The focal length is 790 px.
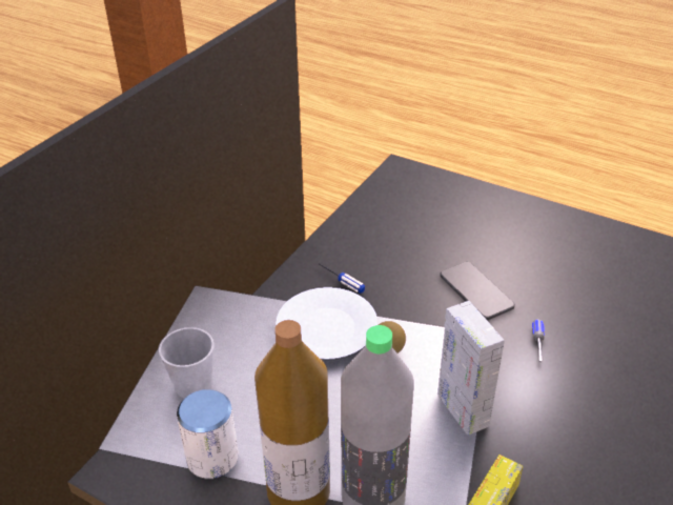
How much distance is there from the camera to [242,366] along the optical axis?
1.27 metres

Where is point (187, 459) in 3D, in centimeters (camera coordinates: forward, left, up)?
(109.7, 20.7, -28.8)

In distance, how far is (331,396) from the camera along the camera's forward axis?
4.007ft

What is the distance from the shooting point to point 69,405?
4.766ft

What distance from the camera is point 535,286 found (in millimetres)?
1416

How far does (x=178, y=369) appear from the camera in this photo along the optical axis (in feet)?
3.81

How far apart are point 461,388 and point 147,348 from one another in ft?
2.43

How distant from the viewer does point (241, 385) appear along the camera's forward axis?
124.0 cm

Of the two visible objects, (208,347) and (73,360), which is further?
(73,360)

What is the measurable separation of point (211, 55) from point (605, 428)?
95.4 cm

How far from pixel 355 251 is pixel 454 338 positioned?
1.406 ft

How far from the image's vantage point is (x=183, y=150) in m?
1.51

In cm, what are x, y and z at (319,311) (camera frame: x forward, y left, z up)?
(136.2, 3.0, -10.3)

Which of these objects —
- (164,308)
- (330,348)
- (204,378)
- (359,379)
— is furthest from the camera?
(164,308)

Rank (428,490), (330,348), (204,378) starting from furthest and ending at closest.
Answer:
(330,348)
(204,378)
(428,490)

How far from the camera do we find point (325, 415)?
3.167 feet

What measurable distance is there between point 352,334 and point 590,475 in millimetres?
430

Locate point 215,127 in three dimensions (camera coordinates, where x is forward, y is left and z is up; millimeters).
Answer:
(1576, 243, 249)

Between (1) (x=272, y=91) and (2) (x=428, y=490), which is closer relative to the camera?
(2) (x=428, y=490)

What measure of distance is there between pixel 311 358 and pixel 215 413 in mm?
212

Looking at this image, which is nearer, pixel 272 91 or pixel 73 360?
pixel 73 360

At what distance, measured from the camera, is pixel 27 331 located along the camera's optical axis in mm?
1297

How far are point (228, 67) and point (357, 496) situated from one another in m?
0.90
